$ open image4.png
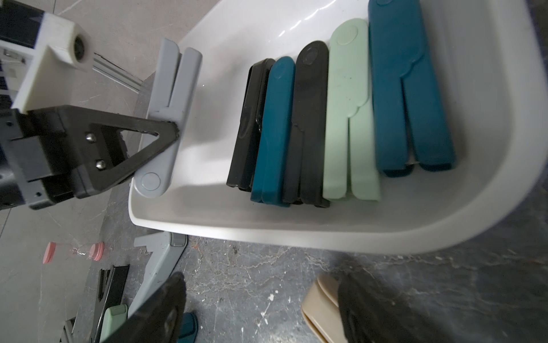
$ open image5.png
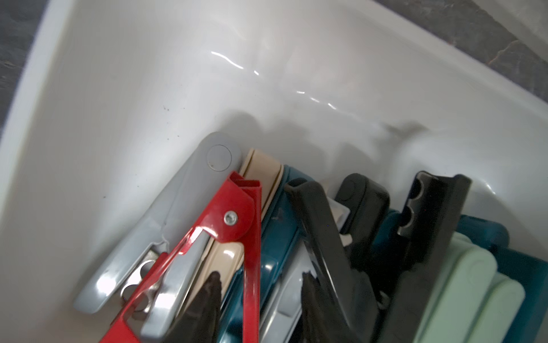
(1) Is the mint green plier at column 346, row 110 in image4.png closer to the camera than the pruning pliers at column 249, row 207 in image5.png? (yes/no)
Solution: no
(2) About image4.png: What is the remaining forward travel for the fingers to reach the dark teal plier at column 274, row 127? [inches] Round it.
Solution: 5
